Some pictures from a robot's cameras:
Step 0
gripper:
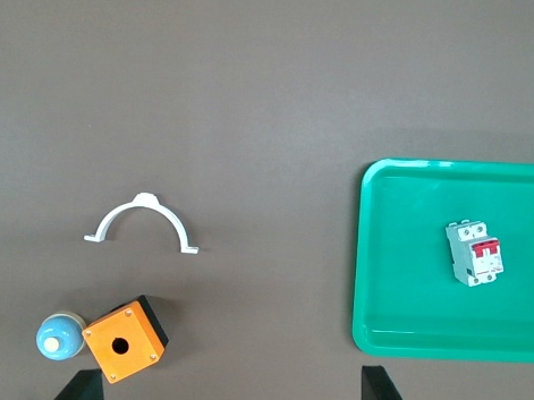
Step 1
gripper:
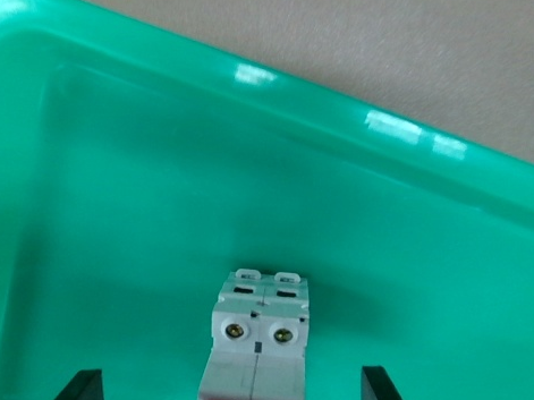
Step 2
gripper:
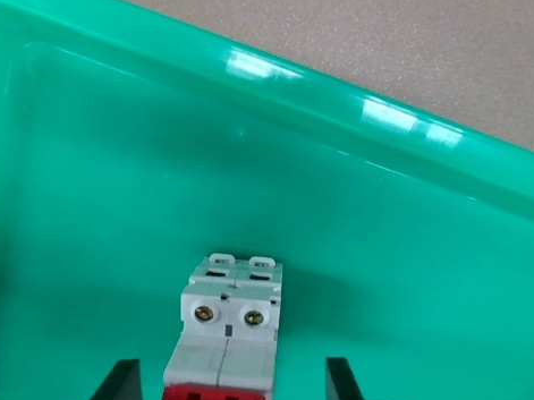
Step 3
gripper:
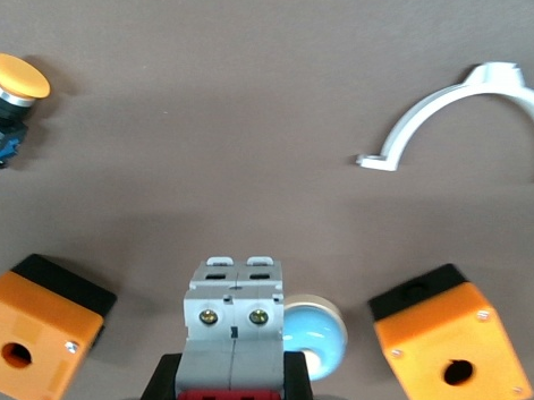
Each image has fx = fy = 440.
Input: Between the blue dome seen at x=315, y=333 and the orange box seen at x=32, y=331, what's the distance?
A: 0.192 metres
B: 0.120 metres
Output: A
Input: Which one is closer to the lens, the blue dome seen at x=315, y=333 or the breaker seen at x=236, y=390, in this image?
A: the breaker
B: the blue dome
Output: A
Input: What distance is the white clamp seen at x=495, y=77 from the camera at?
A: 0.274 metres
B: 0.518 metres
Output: A
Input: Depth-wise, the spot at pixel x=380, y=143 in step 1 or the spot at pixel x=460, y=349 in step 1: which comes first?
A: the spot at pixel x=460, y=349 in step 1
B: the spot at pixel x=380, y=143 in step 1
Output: B
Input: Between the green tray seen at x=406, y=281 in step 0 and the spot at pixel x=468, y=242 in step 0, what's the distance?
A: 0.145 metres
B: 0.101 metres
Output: B
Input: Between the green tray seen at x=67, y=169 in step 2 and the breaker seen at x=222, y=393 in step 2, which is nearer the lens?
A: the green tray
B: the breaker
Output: B
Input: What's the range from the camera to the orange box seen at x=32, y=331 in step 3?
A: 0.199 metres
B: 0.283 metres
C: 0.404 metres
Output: B
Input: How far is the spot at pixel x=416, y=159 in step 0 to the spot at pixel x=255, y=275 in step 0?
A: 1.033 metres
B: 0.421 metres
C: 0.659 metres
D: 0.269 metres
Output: D
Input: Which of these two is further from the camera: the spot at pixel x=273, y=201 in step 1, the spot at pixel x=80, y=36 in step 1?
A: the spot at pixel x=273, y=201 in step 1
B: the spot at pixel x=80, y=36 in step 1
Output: A
